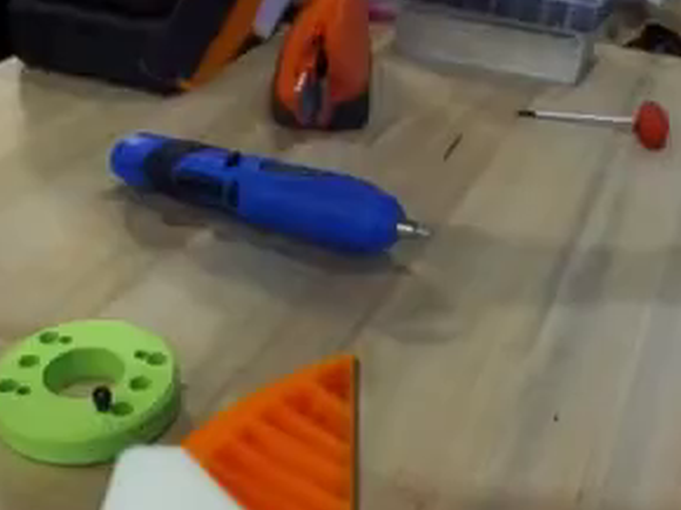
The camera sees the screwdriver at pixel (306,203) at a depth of 0.52 m.
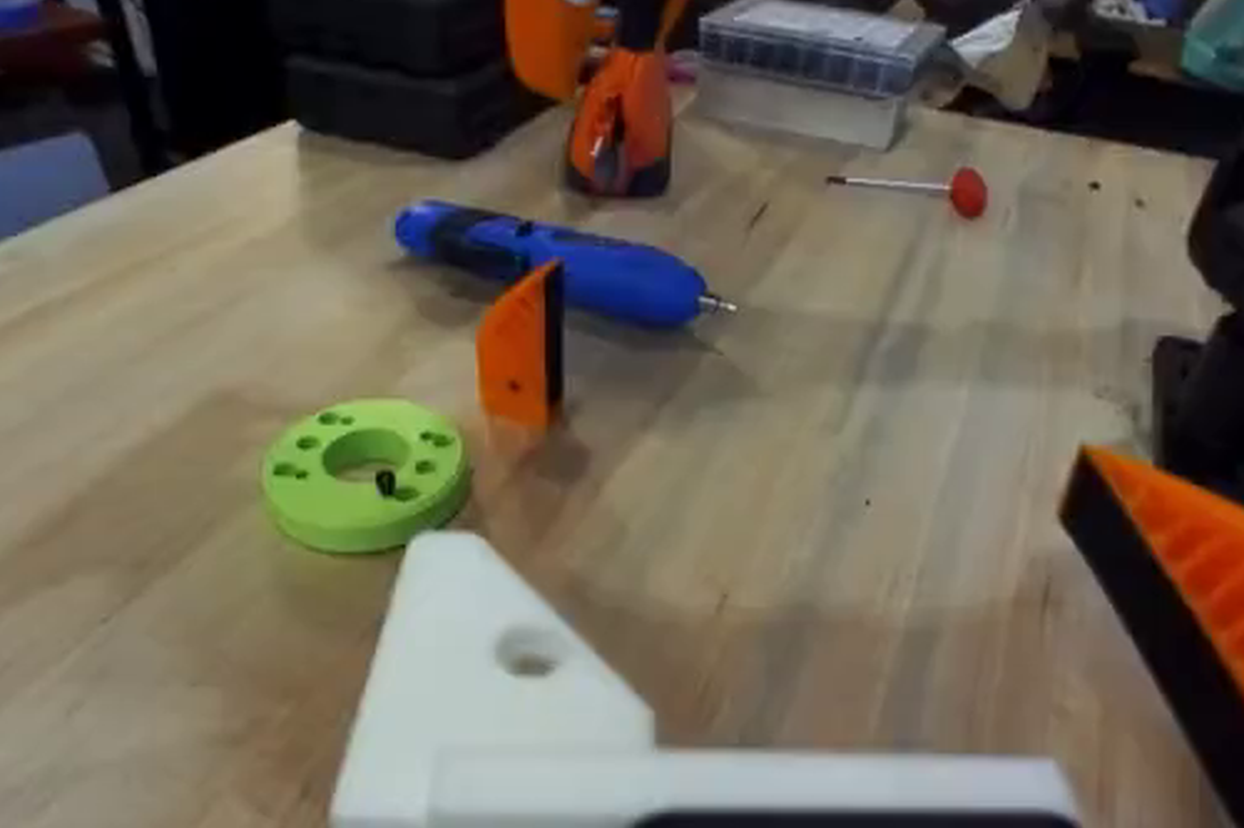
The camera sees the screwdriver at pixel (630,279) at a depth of 0.52 m.
